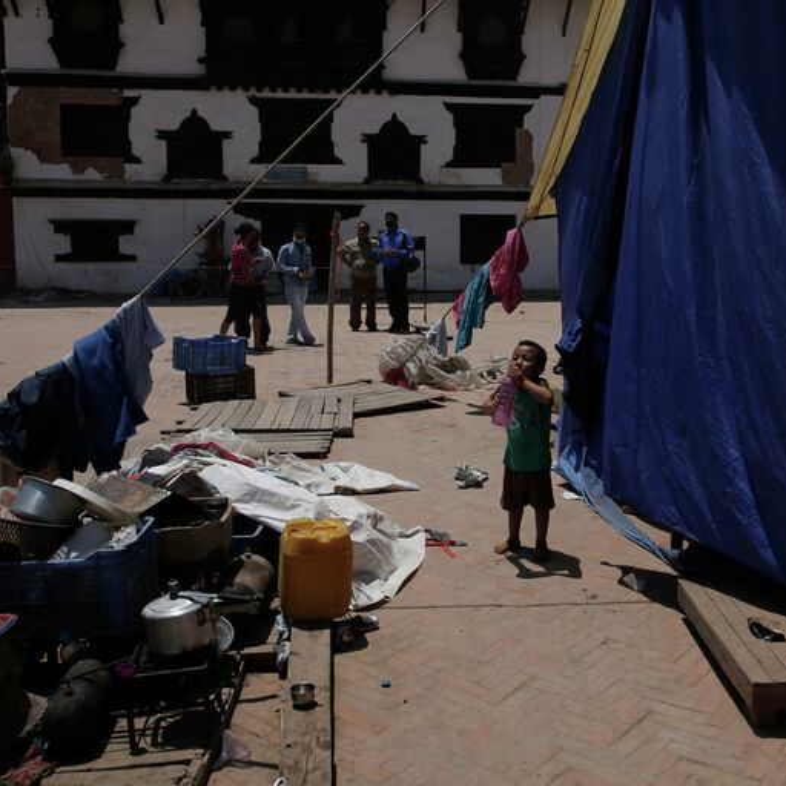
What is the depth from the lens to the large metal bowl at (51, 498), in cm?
407.4
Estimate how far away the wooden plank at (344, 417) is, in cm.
883.6
